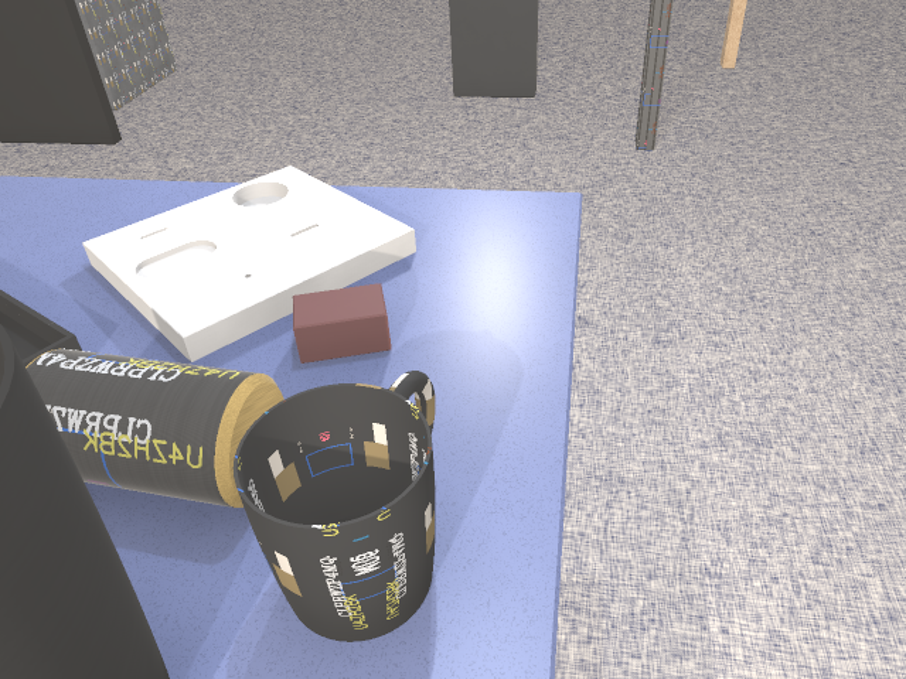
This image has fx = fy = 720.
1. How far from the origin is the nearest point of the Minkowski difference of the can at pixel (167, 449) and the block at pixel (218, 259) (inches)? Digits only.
2.1
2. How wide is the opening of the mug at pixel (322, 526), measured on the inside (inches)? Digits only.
2.9
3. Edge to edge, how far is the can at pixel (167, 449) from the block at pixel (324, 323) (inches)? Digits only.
2.5
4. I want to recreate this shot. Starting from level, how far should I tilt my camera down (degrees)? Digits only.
37
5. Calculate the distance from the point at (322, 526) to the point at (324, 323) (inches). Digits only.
8.1
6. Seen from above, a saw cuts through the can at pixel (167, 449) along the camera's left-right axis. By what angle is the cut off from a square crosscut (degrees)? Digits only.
74
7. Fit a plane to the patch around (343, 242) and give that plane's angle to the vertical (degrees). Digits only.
90
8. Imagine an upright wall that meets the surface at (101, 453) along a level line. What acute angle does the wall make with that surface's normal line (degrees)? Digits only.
71
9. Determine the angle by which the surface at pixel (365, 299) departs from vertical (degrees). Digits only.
90
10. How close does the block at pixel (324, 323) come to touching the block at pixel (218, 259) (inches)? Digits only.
0.9
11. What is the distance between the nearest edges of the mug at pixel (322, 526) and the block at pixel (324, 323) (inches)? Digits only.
3.8
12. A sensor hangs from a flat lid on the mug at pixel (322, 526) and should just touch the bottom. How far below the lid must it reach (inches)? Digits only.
3.1
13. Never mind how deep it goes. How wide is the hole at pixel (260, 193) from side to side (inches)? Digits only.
1.9
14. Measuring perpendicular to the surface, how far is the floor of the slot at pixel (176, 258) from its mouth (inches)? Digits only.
0.2
